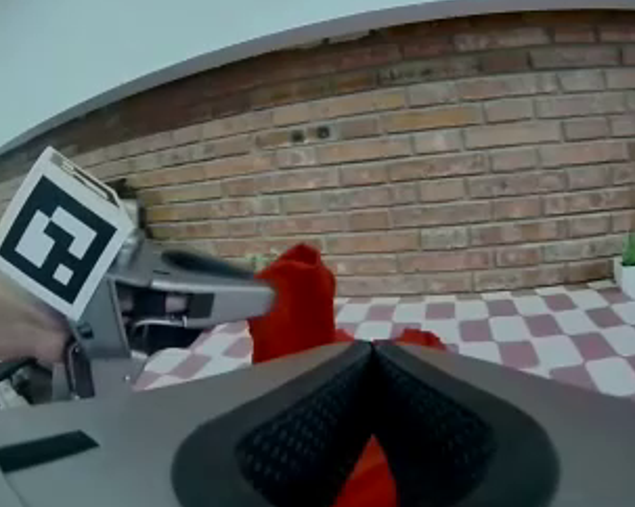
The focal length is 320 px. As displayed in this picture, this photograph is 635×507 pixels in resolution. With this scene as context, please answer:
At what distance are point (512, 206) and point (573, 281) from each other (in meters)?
0.263

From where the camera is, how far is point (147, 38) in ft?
2.360

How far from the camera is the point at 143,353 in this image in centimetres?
20.7

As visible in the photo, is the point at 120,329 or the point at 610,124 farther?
the point at 610,124

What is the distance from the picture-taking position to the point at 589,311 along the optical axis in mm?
522

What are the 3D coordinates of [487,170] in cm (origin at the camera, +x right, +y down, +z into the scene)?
(39.4, -18.5, 64.6)

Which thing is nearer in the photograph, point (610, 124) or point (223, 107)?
point (610, 124)

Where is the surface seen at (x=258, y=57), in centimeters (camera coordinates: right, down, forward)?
(-17.9, -52.2, 76.2)

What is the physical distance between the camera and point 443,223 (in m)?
0.722

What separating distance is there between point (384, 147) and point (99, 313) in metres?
0.676

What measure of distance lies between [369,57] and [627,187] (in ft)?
2.384

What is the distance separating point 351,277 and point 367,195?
8.89 inches

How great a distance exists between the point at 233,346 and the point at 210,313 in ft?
1.754

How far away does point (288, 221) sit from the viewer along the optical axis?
2.852ft

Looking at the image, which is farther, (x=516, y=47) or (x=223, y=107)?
(x=223, y=107)

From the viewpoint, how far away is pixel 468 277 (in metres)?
0.739

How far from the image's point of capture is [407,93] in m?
0.657

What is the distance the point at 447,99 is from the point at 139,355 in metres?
0.729

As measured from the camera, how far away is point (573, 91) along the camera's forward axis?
511mm

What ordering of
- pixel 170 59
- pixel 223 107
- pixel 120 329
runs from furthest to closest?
1. pixel 223 107
2. pixel 170 59
3. pixel 120 329

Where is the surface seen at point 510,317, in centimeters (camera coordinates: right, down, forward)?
(40.1, 15.2, 60.0)

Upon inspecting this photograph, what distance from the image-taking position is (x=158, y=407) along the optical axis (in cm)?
7.0

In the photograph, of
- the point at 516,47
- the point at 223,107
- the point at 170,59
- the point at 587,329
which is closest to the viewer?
the point at 587,329
